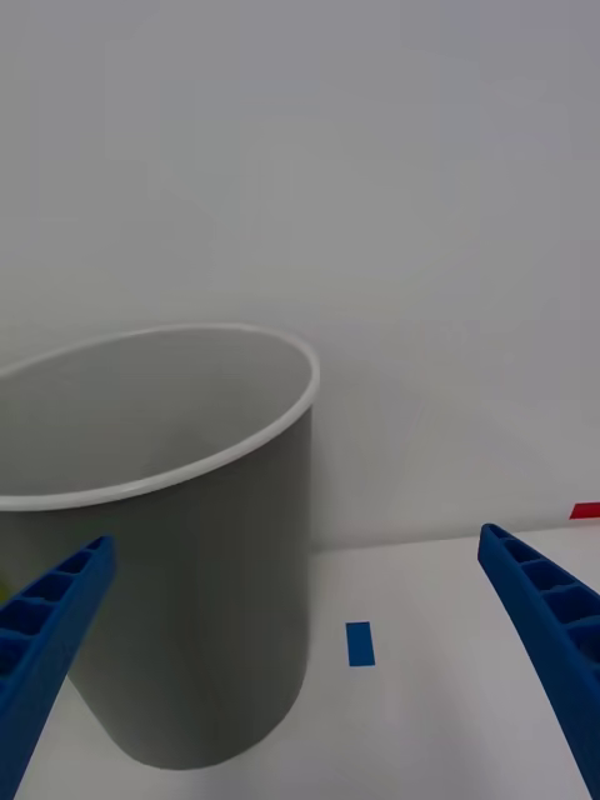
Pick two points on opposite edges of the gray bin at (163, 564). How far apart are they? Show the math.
Real size: about 28.4 cm
Opposite edges: (159, 329), (159, 766)
Size in pixels = 766 - 329 = 437 px
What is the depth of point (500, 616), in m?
0.38
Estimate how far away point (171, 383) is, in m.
0.37
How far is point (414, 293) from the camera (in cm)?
36.2
